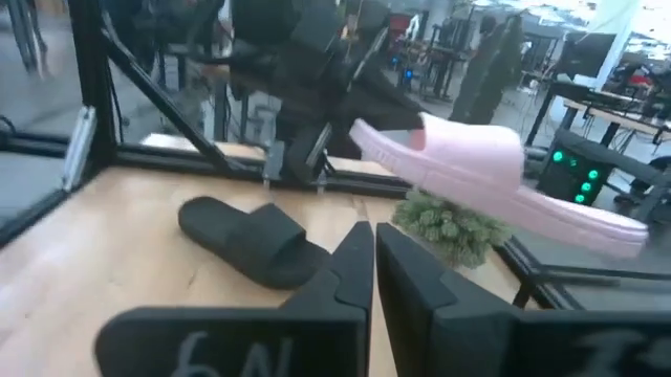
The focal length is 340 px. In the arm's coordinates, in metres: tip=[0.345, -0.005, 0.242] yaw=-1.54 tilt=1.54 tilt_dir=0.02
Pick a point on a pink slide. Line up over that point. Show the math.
Pink slide: at (459, 161)
Where the gripper would land: below the picture
Error right in the picture ≈ 0.087 m
Error up in the picture ≈ 0.149 m
Picture right, in the arm's axes = (cos(yaw), sin(yaw)) = (cos(-1.54), sin(-1.54)) = (0.031, -1.000)
Picture up, in the arm's axes = (-sin(yaw), cos(yaw)) = (1.000, 0.031)
Move = error right * picture right + error up * picture up = 0.087 * (0.031, -1.000) + 0.149 * (1.000, 0.031) = (0.152, -0.082) m
New position = tip + move = (0.345, -0.005) + (0.152, -0.082) = (0.497, -0.087) m
Length of the move = sqrt(0.152^2 + (-0.082)^2) = 0.173 m
Lined up before moving (within 0.02 m)? 0.173 >= 0.02, so no
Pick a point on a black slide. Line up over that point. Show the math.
Black slide: at (257, 240)
Where the gripper would land: below the picture
Error right in the picture ≈ -0.076 m
Error up in the picture ≈ 0.279 m
Picture right, in the arm's axes = (cos(yaw), sin(yaw)) = (cos(-1.54), sin(-1.54)) = (0.031, -1.000)
Picture up, in the arm's axes = (-sin(yaw), cos(yaw)) = (1.000, 0.031)
Move = error right * picture right + error up * picture up = -0.076 * (0.031, -1.000) + 0.279 * (1.000, 0.031) = (0.277, 0.085) m
New position = tip + move = (0.345, -0.005) + (0.277, 0.085) = (0.622, 0.080) m
Length of the move = sqrt(0.277^2 + 0.085^2) = 0.290 m
Lined up before moving (within 0.02 m)? 0.290 >= 0.02, so no
